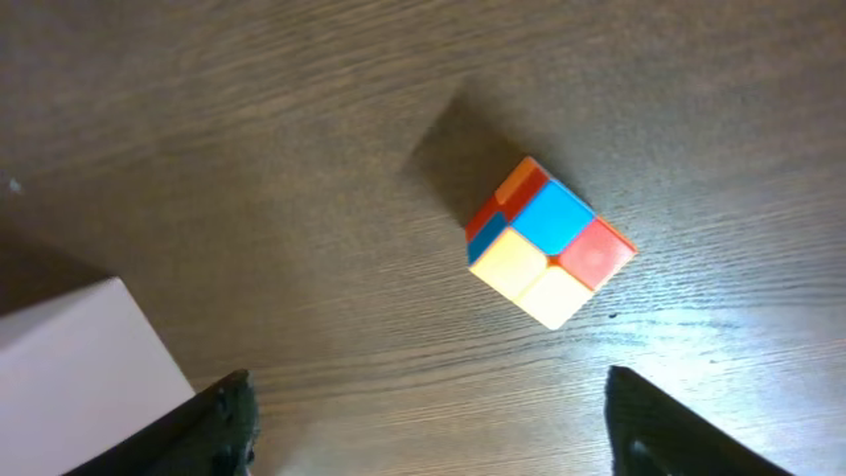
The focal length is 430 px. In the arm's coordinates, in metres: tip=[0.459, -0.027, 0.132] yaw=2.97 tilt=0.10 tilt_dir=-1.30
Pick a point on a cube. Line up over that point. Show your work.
Cube: at (547, 251)
Where the gripper would land: (432, 216)
Error right in the image ≈ 0.048 m
Error up in the image ≈ 0.001 m
Image right, in the arm's axes = (cos(yaw), sin(yaw)) = (cos(2.97), sin(2.97)) = (-0.985, 0.171)
Image up, in the arm's axes = (-sin(yaw), cos(yaw)) = (-0.171, -0.985)
Move = error right × image right + error up × image up = 0.048 × (-0.985, 0.171) + 0.001 × (-0.171, -0.985) = (-0.047, 0.007) m
New position = tip + move = (0.459, -0.027) + (-0.047, 0.007) = (0.412, -0.020) m
Length of the move = √((-0.047)² + 0.007²) = 0.048 m
Already lined up (within 0.02 m)? 0.048 ≥ 0.02, so no
